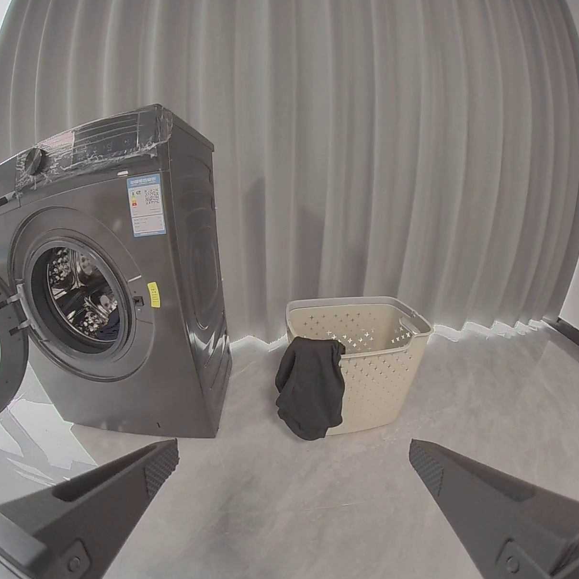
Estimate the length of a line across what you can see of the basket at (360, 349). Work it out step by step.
Actual size ≈ 41.9 cm
Opposite edges: (357, 297), (366, 429)
Size in pixels = √((366 − 357)² + (429 − 297)²) = 132 px
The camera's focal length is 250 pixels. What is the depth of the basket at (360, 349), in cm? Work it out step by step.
Distance from the camera = focal length × actual size / size in pixels = 250 × 41.9 / 132 = 79.4 cm
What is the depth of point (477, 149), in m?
0.826
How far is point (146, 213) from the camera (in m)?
0.397
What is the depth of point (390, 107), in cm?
72.6
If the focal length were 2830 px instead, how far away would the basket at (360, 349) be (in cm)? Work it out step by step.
Distance from the camera = focal length × actual size / size in pixels = 2830 × 41.9 / 132 = 898.3 cm
